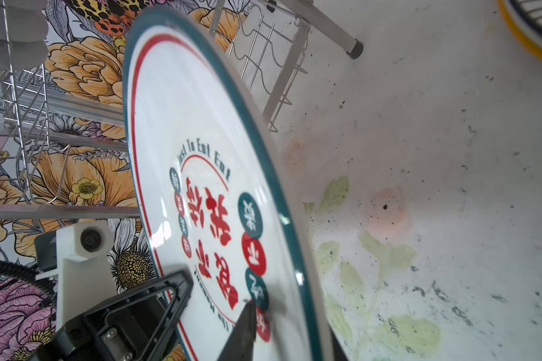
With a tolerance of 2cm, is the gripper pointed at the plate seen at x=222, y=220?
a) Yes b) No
b) No
